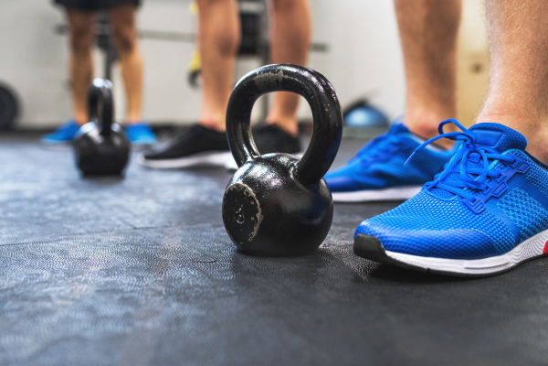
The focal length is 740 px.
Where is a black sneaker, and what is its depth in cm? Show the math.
Pixel: (190, 150)
Endpoints: (137, 160), (227, 143)
Size in the image = sqrt((227 - 137)^2 + (160 - 143)^2) = 92 px
Physical size ≈ 19.8 cm
Depth = focal length * physical size / size in the image = 740 * 19.8 / 92 = 159.3 cm
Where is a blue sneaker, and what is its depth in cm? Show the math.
Pixel: (386, 168)
Endpoints: (329, 188), (456, 146)
Size in the image = sqrt((456 - 329)^2 + (188 - 146)^2) = 134 px
Physical size ≈ 20.0 cm
Depth = focal length * physical size / size in the image = 740 * 20.0 / 134 = 110.4 cm
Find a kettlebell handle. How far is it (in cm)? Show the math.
Pixel: (316, 103)
Endpoints: (234, 90), (340, 141)
Size in the image = sqrt((340 - 234)^2 + (141 - 90)^2) = 118 px
Physical size ≈ 11.7 cm
Depth = focal length * physical size / size in the image = 740 * 11.7 / 118 = 73.4 cm
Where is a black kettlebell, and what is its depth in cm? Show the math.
Pixel: (280, 179)
Endpoints: (273, 254), (289, 66)
Size in the image = sqrt((289 - 273)^2 + (254 - 66)^2) = 189 px
Physical size ≈ 19.1 cm
Depth = focal length * physical size / size in the image = 740 * 19.1 / 189 = 74.8 cm
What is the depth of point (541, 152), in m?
0.82
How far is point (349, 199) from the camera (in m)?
1.13
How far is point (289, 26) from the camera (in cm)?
151.1
